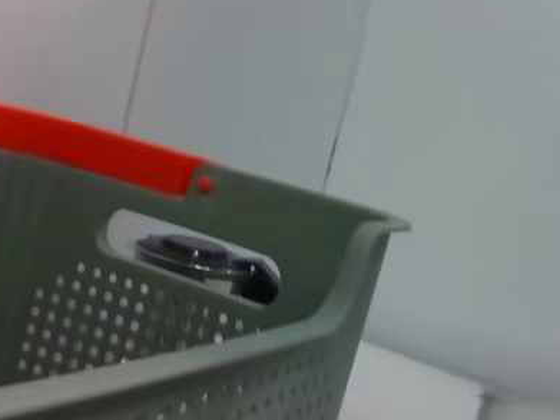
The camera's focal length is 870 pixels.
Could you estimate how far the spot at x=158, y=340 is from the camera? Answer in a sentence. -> In camera coordinates, the spot at x=158, y=340 has a depth of 0.453m.
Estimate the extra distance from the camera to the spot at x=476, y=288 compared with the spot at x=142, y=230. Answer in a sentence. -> The spot at x=476, y=288 is more remote from the camera than the spot at x=142, y=230 by 0.197m.
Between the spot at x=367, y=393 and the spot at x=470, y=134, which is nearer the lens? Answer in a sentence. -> Of the spot at x=470, y=134 and the spot at x=367, y=393, the one in front from the camera's view is the spot at x=367, y=393.
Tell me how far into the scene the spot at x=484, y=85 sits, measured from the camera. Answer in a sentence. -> By my estimate, the spot at x=484, y=85 is 0.893m from the camera.
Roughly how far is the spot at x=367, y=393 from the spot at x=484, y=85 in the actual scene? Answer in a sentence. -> The distance of the spot at x=367, y=393 from the spot at x=484, y=85 is about 0.345m.
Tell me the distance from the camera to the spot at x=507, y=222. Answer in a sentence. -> The distance between the lens and the spot at x=507, y=222 is 0.878m.
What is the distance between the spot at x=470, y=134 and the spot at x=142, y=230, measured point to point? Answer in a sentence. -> Taking depth into account, the spot at x=470, y=134 and the spot at x=142, y=230 are 0.380m apart.
